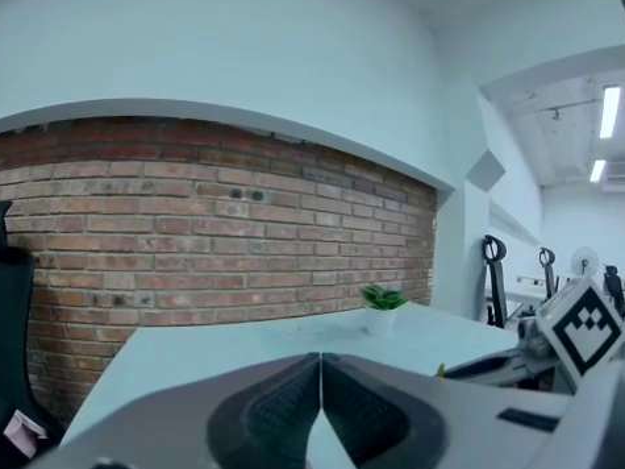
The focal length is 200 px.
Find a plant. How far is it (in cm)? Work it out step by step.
Pixel: (378, 298)
Edge pixels: (361, 293), (403, 304)
Apparent size = √((403 - 361)² + (304 - 293)²) = 43 px
True size ≈ 13.8 cm
Distance = focal length · true size / apparent size = 200 · 13.8 / 43 = 64.2 cm
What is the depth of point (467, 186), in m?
0.98
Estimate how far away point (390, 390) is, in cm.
6.2
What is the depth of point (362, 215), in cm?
85.0
